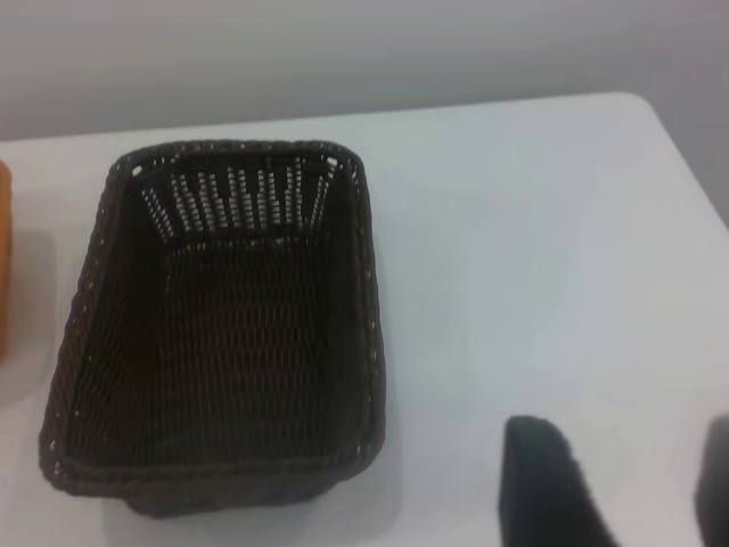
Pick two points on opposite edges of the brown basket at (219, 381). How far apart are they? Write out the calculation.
True size ~ 20.0 cm
Opposite edges: (66, 328), (379, 328)
Apparent size = 379 - 66 = 313 px
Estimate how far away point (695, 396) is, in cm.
52.3
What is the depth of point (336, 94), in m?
0.821
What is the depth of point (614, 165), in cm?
69.6
